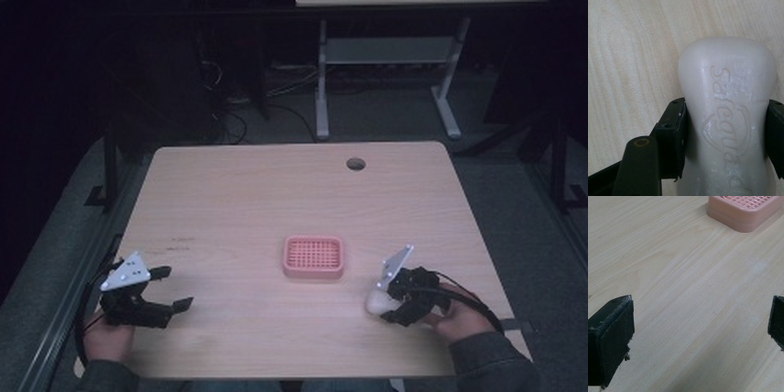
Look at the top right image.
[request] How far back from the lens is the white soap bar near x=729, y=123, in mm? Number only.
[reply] 69
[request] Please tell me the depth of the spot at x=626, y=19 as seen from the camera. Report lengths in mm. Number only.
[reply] 119
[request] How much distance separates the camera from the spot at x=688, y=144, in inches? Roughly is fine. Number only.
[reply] 3
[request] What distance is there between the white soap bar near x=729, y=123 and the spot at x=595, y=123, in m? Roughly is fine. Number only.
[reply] 0.09
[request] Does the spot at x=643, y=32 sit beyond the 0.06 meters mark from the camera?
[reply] Yes.
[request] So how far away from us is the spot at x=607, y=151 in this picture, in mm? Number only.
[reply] 119
